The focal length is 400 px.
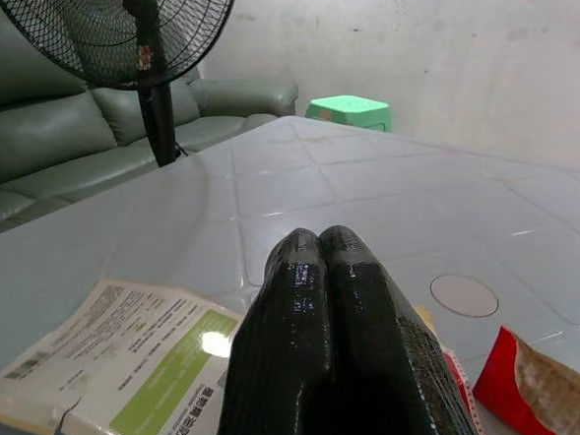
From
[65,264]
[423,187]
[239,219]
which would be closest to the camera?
[65,264]

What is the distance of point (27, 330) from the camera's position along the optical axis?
264mm

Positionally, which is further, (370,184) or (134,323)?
(370,184)

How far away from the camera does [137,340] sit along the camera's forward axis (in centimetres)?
22.8

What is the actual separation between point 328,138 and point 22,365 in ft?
1.756

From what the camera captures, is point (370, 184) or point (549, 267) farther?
point (370, 184)

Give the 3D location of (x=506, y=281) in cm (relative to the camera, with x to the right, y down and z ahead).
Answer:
(17.8, 5.3, 32.9)

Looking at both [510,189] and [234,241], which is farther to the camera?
[510,189]

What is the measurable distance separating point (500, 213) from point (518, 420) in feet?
0.965

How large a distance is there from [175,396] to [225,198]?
27.7cm

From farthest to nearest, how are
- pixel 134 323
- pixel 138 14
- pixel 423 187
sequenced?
pixel 138 14
pixel 423 187
pixel 134 323

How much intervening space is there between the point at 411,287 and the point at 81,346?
23.7cm

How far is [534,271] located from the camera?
0.344 metres

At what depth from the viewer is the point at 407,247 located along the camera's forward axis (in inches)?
14.62

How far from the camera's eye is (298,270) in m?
0.069

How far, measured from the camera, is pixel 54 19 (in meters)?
0.636

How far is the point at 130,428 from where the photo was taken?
184mm

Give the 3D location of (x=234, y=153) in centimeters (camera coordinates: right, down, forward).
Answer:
(-8.1, -9.5, 58.5)

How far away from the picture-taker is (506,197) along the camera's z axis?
48.0 cm

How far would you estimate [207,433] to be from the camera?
187 mm

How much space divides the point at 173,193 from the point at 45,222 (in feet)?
0.439

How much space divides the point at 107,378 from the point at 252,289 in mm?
124

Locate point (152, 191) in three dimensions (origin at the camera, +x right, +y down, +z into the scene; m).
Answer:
(-0.162, -0.031, 0.464)
